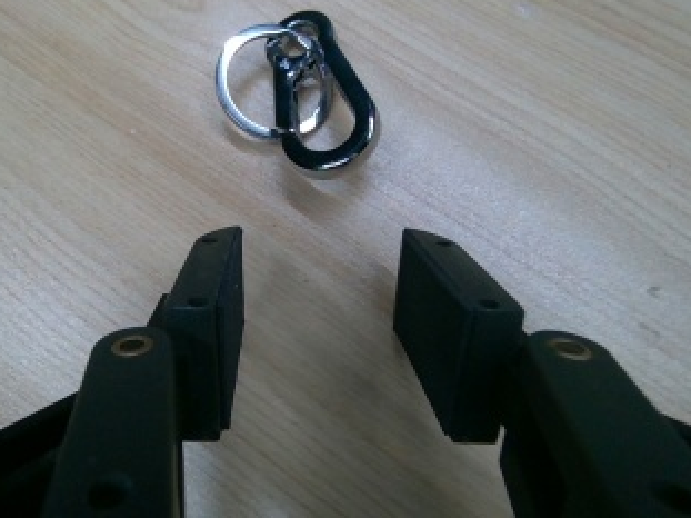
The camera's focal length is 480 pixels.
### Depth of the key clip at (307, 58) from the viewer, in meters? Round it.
0.12 m

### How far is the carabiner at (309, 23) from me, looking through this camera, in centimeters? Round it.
12 cm

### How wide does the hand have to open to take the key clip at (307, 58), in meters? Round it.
0.03 m

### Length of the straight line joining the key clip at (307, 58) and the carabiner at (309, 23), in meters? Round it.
0.01 m

